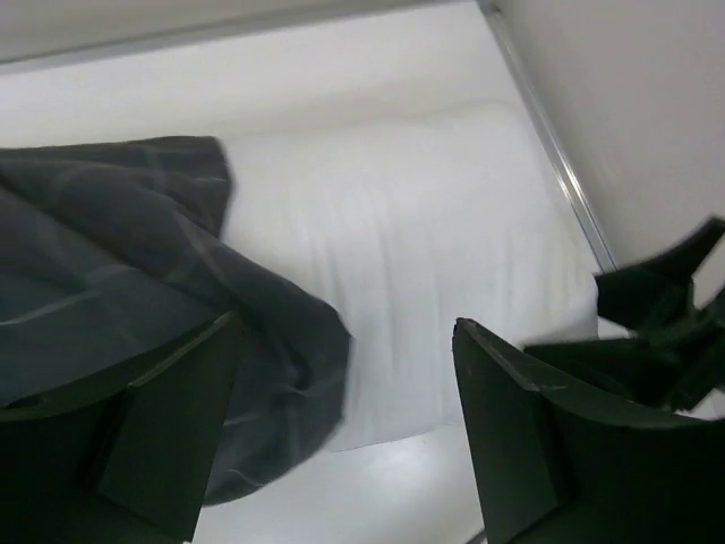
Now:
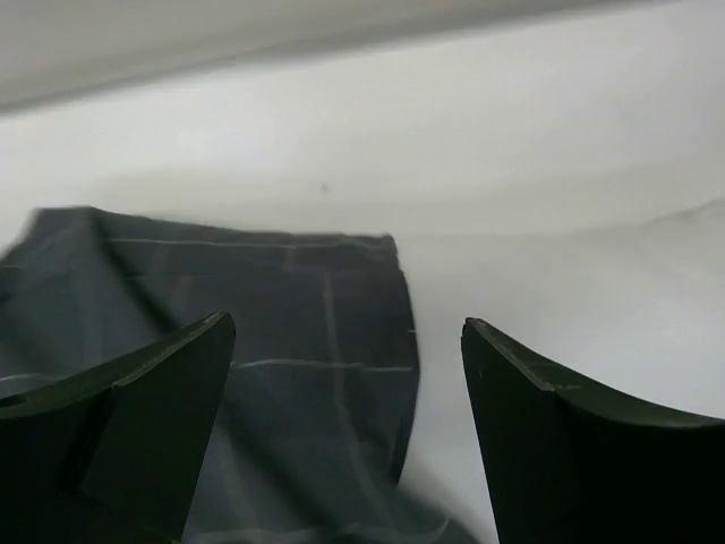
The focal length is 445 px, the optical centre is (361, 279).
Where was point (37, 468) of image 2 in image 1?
on the gripper
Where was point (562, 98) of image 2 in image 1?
[369, 69]
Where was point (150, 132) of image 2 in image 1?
out of view
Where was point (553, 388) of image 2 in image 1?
on the gripper
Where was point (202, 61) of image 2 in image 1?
[17, 39]
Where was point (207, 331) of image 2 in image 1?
on the gripper
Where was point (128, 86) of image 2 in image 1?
out of view
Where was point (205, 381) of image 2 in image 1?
on the gripper
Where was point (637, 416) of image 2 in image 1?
on the gripper
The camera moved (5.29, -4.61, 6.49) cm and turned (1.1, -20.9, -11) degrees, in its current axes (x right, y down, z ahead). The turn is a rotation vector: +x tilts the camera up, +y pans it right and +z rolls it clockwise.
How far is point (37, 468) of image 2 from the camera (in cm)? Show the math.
Same point in image 1: it moves with the camera, so can't triangulate
Estimated depth ≈ 6.2 cm
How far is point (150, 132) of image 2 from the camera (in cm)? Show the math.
Same point in image 1: out of view, so can't triangulate
Estimated depth ≈ 46.9 cm
